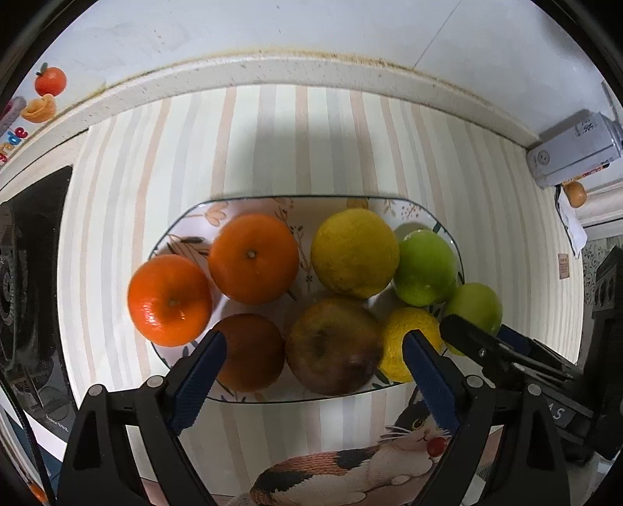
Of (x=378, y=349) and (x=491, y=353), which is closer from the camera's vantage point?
(x=491, y=353)

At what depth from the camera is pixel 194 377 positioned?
0.254 feet

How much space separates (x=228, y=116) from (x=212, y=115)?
19 mm

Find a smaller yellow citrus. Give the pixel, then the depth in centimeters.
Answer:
(394, 346), 15.1 centimeters

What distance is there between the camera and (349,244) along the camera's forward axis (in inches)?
5.56

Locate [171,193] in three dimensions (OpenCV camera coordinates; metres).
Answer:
(-0.134, -0.067, 0.190)

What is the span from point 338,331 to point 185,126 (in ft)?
0.807

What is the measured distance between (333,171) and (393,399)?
230 mm

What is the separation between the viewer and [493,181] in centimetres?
24.8

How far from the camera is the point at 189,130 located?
0.197 m

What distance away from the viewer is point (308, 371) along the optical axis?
13.0cm

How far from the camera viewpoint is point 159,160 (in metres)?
0.190

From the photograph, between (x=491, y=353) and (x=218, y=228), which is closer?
(x=491, y=353)

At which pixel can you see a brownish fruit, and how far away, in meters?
(332, 345), 0.127 meters

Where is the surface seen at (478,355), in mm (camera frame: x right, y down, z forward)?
(94, 52, 104)

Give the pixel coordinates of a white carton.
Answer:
[569,151]

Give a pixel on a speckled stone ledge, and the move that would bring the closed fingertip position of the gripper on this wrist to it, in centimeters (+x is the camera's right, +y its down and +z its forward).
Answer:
(273,68), offset (-4.2, -24.2, 5.8)

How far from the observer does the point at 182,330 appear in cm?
13.3

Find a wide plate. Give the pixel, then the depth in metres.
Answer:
[218,212], 0.174 metres

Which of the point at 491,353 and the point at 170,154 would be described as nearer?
the point at 491,353

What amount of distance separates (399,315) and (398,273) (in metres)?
0.031

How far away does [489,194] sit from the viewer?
244 millimetres

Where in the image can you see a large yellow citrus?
(354,252)
